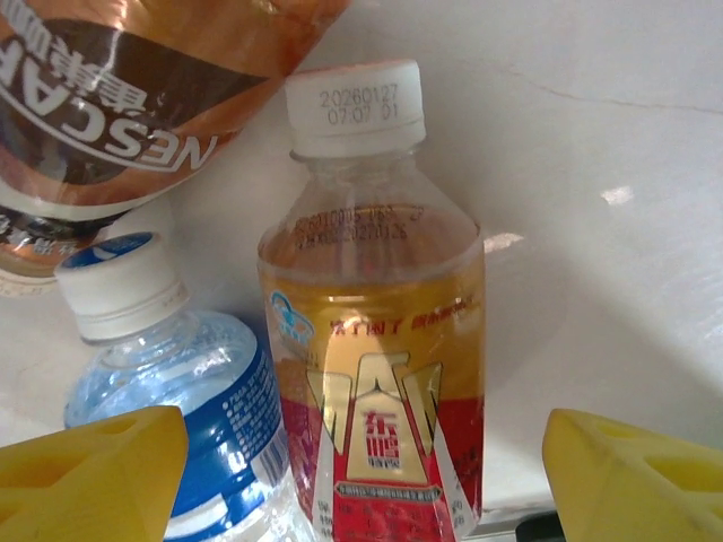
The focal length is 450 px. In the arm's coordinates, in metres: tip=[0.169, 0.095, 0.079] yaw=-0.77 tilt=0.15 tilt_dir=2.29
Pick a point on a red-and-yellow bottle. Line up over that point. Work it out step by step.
Red-and-yellow bottle: at (379, 373)
Where the gripper would land: (371, 402)
Error right in the image ≈ 0.002 m
Error up in the image ≈ 0.009 m
Image right, in the arm's axes = (cos(yaw), sin(yaw)) = (cos(-0.77), sin(-0.77)) = (0.718, -0.696)
Image up, in the arm's axes = (-sin(yaw), cos(yaw)) = (0.696, 0.718)
Move = error right · image right + error up · image up = 0.002 · (0.718, -0.696) + 0.009 · (0.696, 0.718) = (0.008, 0.005) m
Goal = tip + move = (0.169, 0.095) + (0.008, 0.005) = (0.177, 0.100) m
Distance to move = √(0.008² + 0.005²) = 0.009 m
Lined up already (within 0.02 m)? 0.009 < 0.02, so yes
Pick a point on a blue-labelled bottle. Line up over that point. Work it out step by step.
Blue-labelled bottle: at (168, 384)
Where the gripper would land: (371, 402)
Error right in the image ≈ -0.057 m
Error up in the image ≈ -0.011 m, ignoring height (the point only appears above the landing spot because of the viewpoint)
Image right, in the arm's axes = (cos(yaw), sin(yaw)) = (cos(-0.77), sin(-0.77)) = (0.718, -0.696)
Image up, in the arm's axes = (-sin(yaw), cos(yaw)) = (0.696, 0.718)
Move = error right · image right + error up · image up = -0.057 · (0.718, -0.696) + (-0.011) · (0.696, 0.718) = (-0.049, 0.032) m
Goal = tip + move = (0.169, 0.095) + (-0.049, 0.032) = (0.120, 0.127) m
Distance to move = √((-0.049)² + 0.032²) = 0.059 m
Lined up already (within 0.02 m)? 0.059 ≥ 0.02, so no
